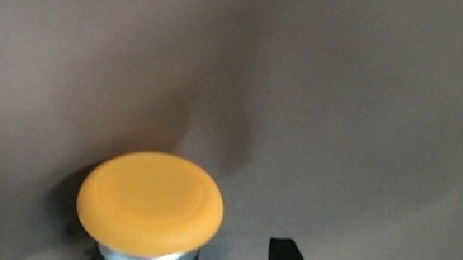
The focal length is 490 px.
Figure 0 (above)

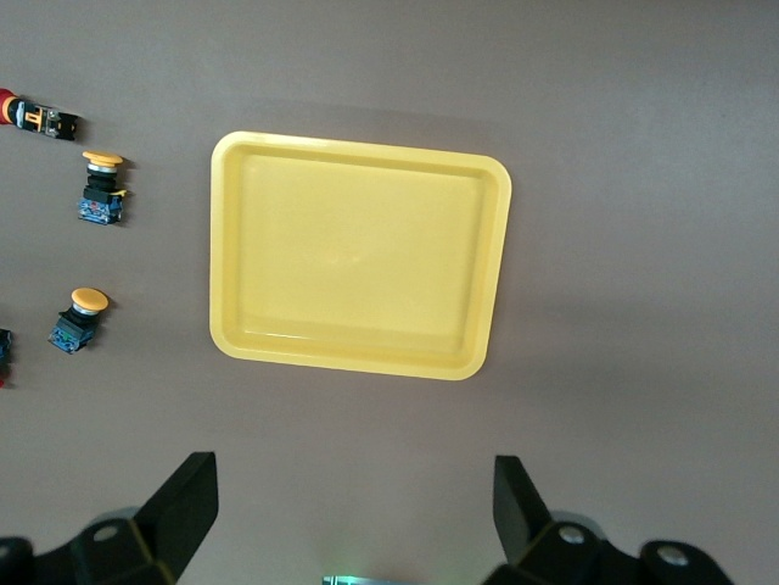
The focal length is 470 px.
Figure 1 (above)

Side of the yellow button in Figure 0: left.
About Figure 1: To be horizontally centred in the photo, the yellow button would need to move right.
